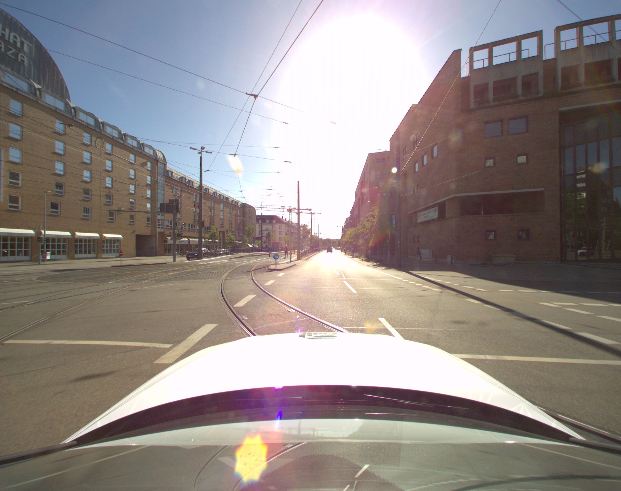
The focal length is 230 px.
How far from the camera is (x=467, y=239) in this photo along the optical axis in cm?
2164

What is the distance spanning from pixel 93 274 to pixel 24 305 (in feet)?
36.7

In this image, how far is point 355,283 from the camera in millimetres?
10621

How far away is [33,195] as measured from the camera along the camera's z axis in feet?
94.4

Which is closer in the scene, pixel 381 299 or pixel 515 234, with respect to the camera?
pixel 381 299

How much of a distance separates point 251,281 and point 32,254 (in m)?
36.0

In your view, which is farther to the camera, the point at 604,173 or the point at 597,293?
the point at 604,173

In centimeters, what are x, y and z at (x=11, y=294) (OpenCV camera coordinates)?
(-1125, 184, 863)

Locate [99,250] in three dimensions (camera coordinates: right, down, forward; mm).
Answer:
(-34112, 986, 36777)

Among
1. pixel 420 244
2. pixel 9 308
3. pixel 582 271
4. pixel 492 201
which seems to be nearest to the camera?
pixel 9 308

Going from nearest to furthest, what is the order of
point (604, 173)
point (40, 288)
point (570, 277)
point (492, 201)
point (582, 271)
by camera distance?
point (40, 288) < point (570, 277) < point (582, 271) < point (604, 173) < point (492, 201)

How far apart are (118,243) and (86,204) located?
25.0 feet

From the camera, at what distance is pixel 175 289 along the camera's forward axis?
8862 mm

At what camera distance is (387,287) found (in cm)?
971

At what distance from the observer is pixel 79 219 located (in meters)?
34.0

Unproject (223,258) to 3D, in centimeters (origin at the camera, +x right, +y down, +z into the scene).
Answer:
(-1364, 213, 3452)

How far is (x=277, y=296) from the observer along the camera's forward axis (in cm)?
775

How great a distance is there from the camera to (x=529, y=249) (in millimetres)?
20186

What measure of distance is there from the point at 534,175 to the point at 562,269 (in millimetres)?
8704

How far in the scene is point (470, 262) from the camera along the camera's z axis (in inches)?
849

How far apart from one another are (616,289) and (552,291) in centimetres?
295

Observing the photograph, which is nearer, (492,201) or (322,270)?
(322,270)

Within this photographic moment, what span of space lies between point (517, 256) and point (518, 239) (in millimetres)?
2256
